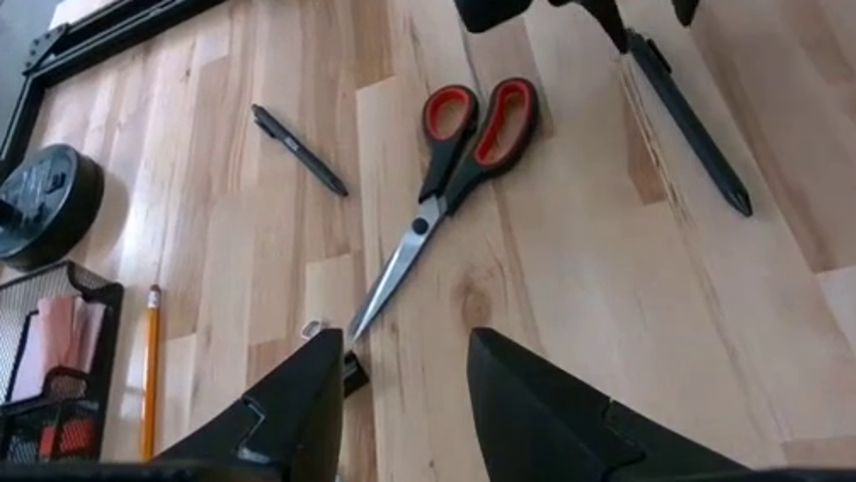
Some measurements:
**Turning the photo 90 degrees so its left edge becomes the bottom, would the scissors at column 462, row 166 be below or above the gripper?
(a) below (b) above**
(b)

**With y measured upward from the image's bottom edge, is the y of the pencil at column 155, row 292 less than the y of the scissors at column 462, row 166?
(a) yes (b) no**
(a)

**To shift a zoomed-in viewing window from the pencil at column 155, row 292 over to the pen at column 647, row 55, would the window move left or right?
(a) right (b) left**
(a)

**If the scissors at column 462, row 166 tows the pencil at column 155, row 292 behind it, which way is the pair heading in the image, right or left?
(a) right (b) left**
(a)

